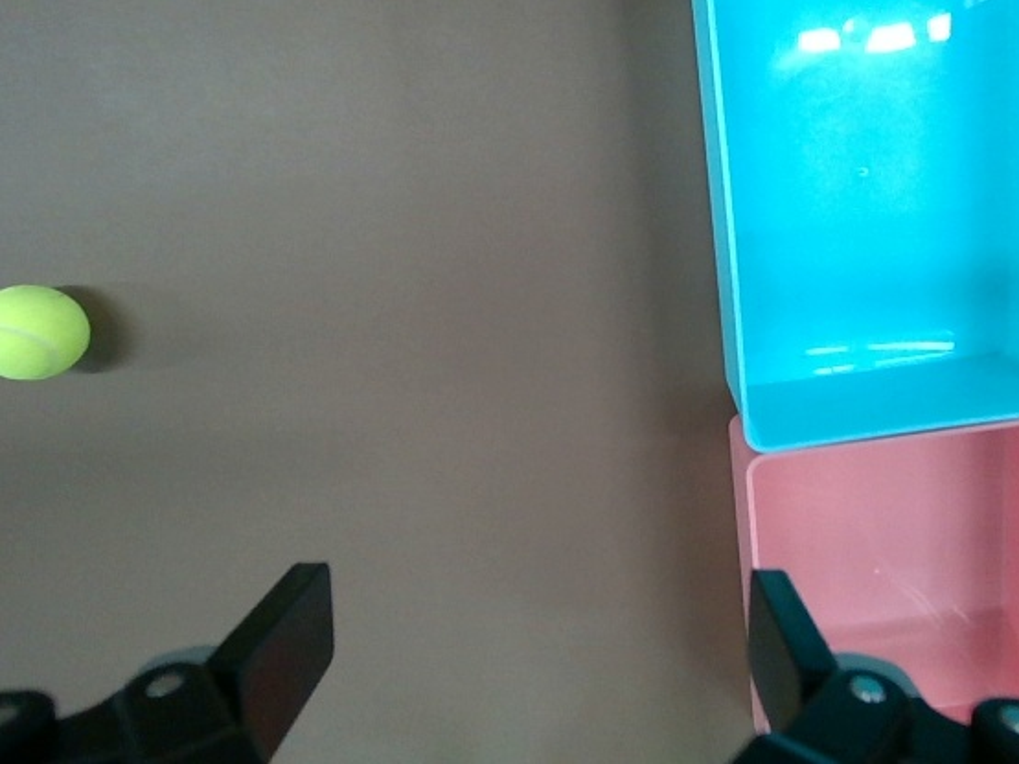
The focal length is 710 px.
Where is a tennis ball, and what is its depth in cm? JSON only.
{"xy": [43, 321], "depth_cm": 47.6}
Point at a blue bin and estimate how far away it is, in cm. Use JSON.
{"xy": [916, 45], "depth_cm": 50.0}
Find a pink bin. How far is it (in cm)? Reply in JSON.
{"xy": [942, 553], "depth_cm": 59.1}
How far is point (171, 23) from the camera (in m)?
0.480
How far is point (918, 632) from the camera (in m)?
0.608
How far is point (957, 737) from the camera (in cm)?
10.0
